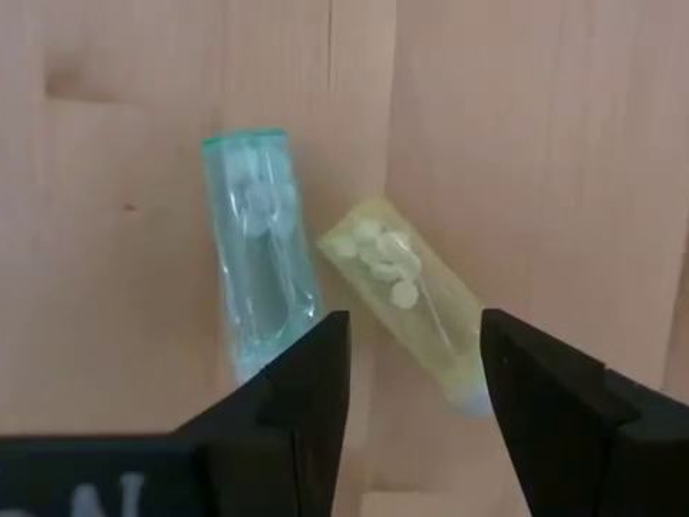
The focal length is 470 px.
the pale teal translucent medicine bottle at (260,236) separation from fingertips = 1.8 in.
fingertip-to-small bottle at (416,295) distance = 0.6 in.
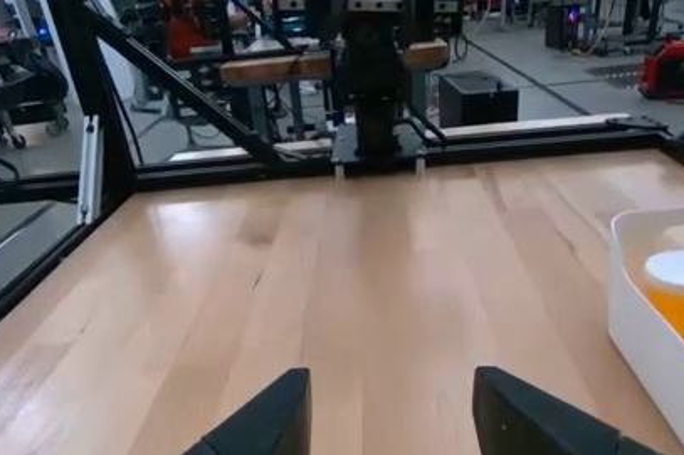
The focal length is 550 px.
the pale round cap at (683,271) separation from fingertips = 10.6 in.
